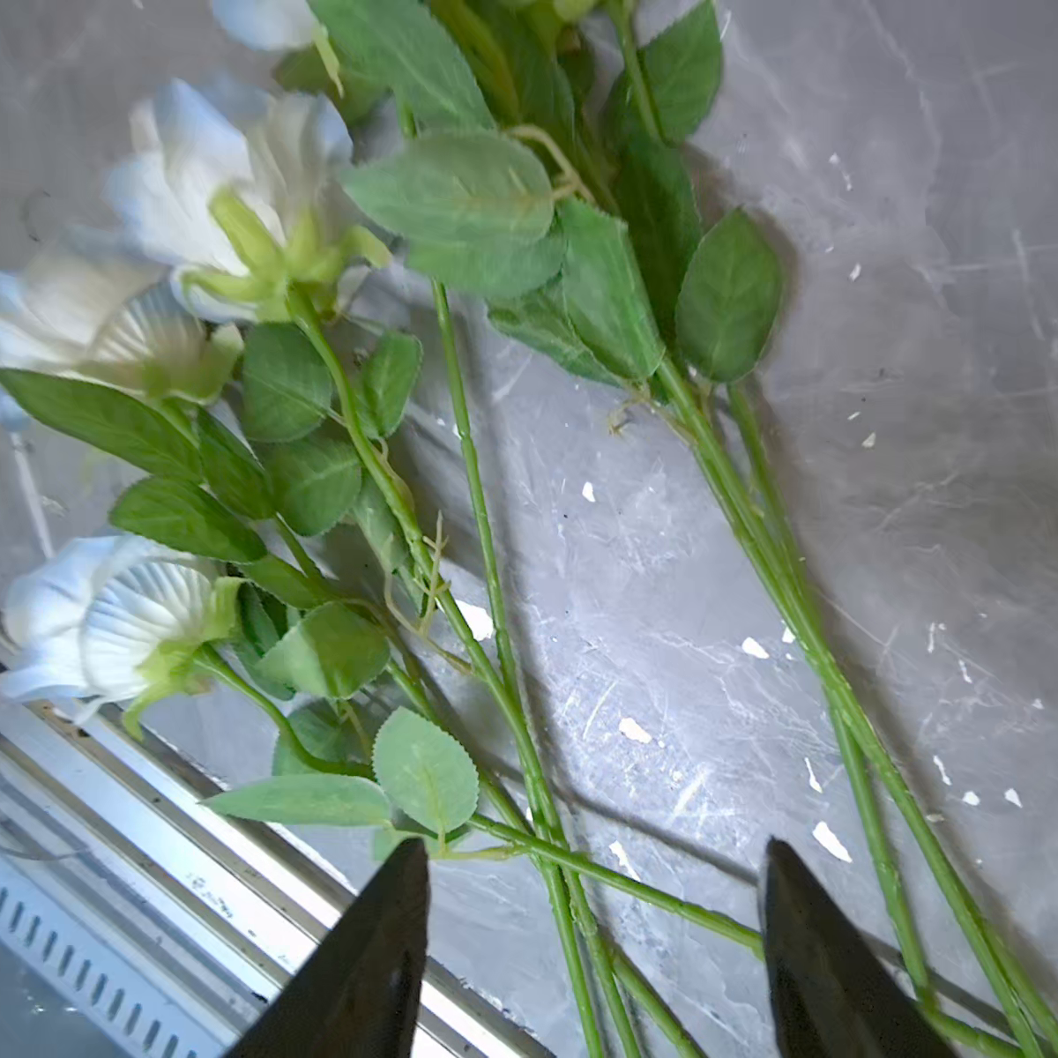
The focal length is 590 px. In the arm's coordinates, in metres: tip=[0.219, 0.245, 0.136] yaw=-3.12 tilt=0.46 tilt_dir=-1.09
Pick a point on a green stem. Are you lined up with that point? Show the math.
Green stem: at (744, 413)
Spot straight below the gripper: (660, 656)
Error right in the picture: about 0.028 m
Error up in the picture: about 0.083 m
Picture right, in the arm's axes = (cos(yaw), sin(yaw)) = (cos(-3.12), sin(-3.12)) = (-1.000, -0.022)
Picture up, in the arm's axes = (-sin(yaw), cos(yaw)) = (0.022, -1.000)
Move = error right * picture right + error up * picture up = 0.028 * (-1.000, -0.022) + 0.083 * (0.022, -1.000) = (-0.026, -0.084) m
Target = tip + move = (0.219, 0.245) + (-0.026, -0.084) = (0.193, 0.161) m
Distance to move = sqrt((-0.026)^2 + (-0.084)^2) = 0.088 m
Lined up (within 0.02 m)? 0.088 >= 0.02, so no
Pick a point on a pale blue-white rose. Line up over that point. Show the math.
Pale blue-white rose: at (85, 317)
Spot straight below the gripper: (660, 656)
Error right in the picture: about -0.183 m
Error up in the picture: about 0.108 m
Picture right, in the arm's axes = (cos(yaw), sin(yaw)) = (cos(-3.12), sin(-3.12)) = (-1.000, -0.022)
Picture up, in the arm's axes = (-sin(yaw), cos(yaw)) = (0.022, -1.000)
Move = error right * picture right + error up * picture up = -0.183 * (-1.000, -0.022) + 0.108 * (0.022, -1.000) = (0.185, -0.104) m
Target = tip + move = (0.219, 0.245) + (0.185, -0.104) = (0.404, 0.141) m
Distance to move = sqrt(0.185^2 + (-0.104)^2) = 0.212 m
Already lined up (within 0.02 m)? 0.212 >= 0.02, so no
